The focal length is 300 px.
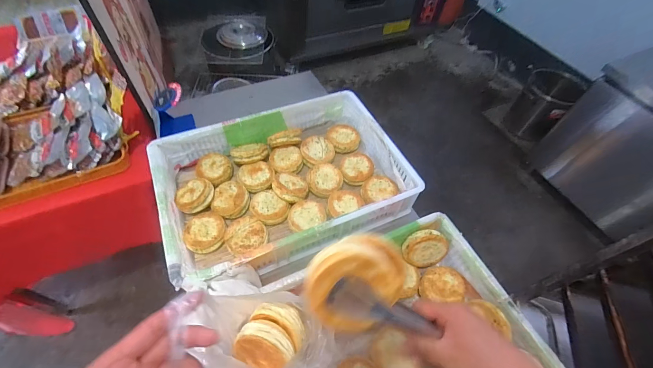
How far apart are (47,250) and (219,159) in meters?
0.90

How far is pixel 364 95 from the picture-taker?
2.49 metres

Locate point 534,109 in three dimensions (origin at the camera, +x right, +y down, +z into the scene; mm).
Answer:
(1478, -532, 2154)

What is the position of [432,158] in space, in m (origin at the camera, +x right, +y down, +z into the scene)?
(0.758, -0.180, 2.147)

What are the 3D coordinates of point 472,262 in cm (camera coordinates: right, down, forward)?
(31.0, 16.5, 63.5)

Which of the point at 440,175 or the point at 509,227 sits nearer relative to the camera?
the point at 509,227

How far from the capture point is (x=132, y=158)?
3.322 ft

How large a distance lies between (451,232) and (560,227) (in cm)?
154.6

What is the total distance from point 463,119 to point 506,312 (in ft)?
5.53

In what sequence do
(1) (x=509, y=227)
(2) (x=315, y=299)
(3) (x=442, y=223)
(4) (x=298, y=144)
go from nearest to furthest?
(2) (x=315, y=299)
(3) (x=442, y=223)
(4) (x=298, y=144)
(1) (x=509, y=227)

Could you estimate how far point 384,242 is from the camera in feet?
1.16

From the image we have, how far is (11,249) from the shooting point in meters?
1.06

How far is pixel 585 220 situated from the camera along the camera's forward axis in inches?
69.83

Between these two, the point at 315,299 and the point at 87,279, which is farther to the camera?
the point at 87,279

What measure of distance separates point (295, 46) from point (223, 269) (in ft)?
6.96

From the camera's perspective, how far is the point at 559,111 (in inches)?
79.52

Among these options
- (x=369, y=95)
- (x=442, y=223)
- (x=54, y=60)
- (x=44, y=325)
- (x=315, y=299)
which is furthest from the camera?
(x=369, y=95)

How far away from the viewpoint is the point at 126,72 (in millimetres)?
893

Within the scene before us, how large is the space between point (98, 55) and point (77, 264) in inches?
34.78

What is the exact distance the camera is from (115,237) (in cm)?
134.7

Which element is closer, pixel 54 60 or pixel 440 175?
pixel 54 60

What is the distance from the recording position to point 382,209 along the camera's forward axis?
29.13 inches

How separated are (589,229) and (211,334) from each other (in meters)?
2.19
